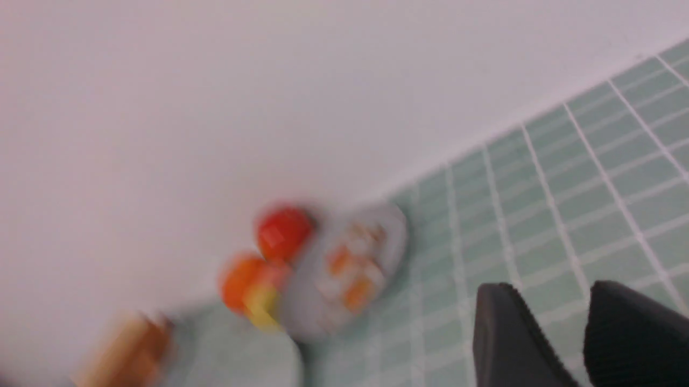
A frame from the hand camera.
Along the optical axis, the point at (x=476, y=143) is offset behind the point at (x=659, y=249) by 0.260 meters.
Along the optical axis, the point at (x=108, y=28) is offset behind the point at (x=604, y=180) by 0.135 meters.
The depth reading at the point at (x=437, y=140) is 0.603 meters.
